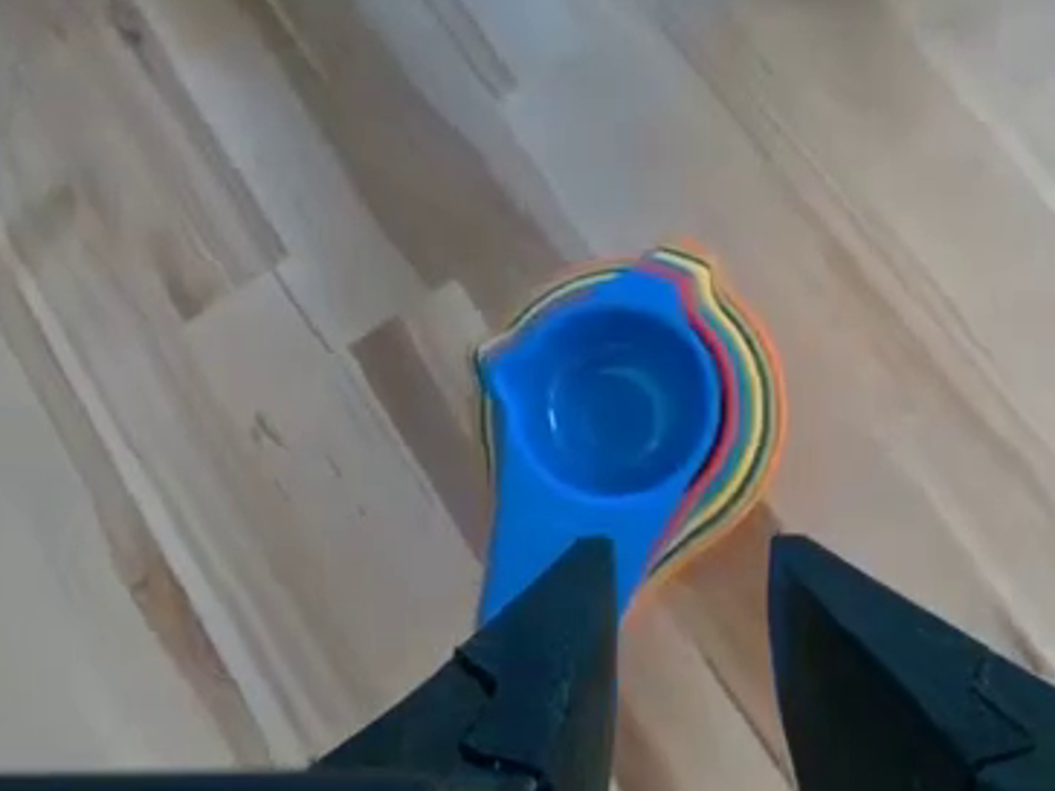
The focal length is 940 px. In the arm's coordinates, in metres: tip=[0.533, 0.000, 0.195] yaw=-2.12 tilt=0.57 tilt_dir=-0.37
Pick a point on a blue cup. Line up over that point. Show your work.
Blue cup: pixel (610, 412)
Spot straight below the gripper: (718, 596)
Offset right in the image ≈ -0.026 m
Offset up in the image ≈ 0.047 m
Image right, in the arm's axes = (cos(yaw), sin(yaw)) = (cos(-2.12), sin(-2.12)) = (-0.522, -0.853)
Image up, in the arm's axes = (-sin(yaw), cos(yaw)) = (0.853, -0.522)
Move = offset right × image right + offset up × image up = -0.026 × (-0.522, -0.853) + 0.047 × (0.853, -0.522) = (0.054, -0.002) m
Target = tip + move = (0.533, 0.000) + (0.054, -0.002) = (0.587, -0.002) m
Length of the move = √(0.054² + (-0.002)²) = 0.054 m
Lined up before moving (within 0.02 m)? 0.054 ≥ 0.02, so no
